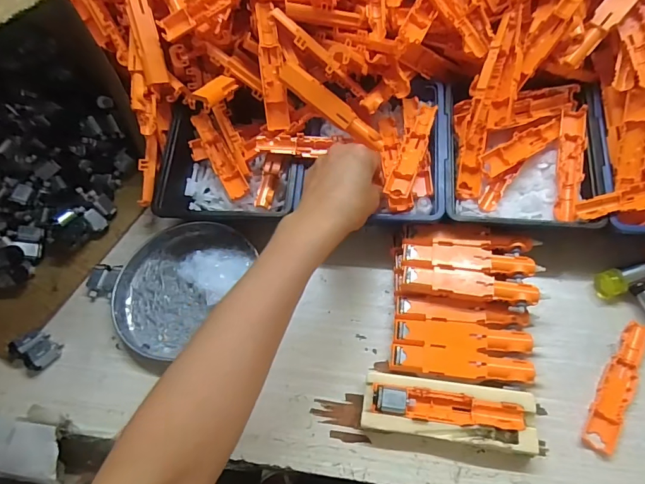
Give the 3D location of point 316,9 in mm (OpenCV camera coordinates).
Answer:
(-5, -223, 398)

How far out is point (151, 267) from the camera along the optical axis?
454 millimetres

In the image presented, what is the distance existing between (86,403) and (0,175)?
0.252 metres

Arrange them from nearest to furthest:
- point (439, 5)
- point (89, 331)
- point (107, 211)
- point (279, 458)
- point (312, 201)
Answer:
point (312, 201)
point (279, 458)
point (439, 5)
point (89, 331)
point (107, 211)

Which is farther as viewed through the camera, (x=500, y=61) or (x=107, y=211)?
(x=107, y=211)

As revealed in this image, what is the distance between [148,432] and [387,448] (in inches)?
7.63

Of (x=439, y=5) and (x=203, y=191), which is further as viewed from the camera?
(x=203, y=191)

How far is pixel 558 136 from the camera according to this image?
1.298 ft

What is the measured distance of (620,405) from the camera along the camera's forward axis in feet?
1.085

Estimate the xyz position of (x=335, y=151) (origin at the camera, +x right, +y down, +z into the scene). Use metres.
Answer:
(0.011, -0.076, 0.344)

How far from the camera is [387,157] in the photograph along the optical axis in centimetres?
42.1

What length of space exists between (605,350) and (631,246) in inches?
4.81

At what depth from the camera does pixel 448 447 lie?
1.104ft

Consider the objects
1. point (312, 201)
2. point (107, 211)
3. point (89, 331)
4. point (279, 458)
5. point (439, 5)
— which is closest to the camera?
point (312, 201)

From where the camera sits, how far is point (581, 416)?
1.092ft

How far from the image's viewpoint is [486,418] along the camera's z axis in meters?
0.325

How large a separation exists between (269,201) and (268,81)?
12.2 cm

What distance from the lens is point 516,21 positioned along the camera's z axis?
38.3 centimetres

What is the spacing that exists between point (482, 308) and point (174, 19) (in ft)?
1.326

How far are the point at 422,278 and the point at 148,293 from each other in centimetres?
28.0

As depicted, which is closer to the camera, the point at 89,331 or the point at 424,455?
the point at 424,455

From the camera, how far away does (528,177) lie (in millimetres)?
408

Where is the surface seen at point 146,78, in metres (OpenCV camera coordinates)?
(-0.176, -0.166, 0.431)
